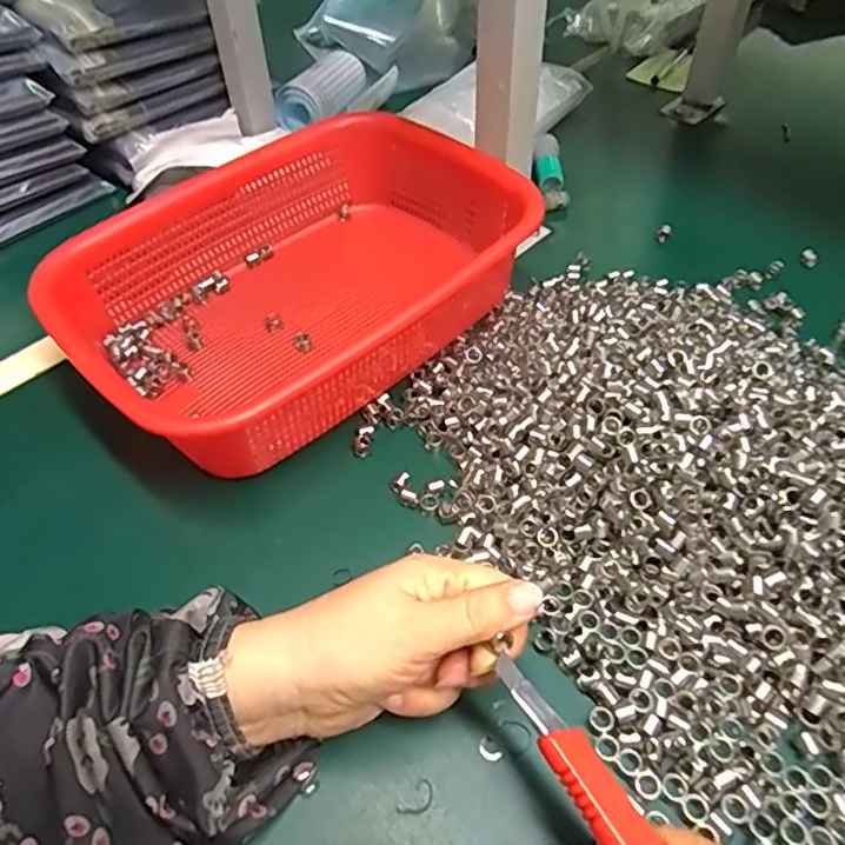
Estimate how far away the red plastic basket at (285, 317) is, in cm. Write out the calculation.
Edges: (108, 401), (485, 153)
Actual size ≈ 29.0 cm
Size in pixels = √((485 - 108)² + (401 - 153)²) = 451 px
Focal length ≈ 680 px
Depth = focal length × actual size / size in pixels = 680 × 29.0 / 451 = 43.7 cm
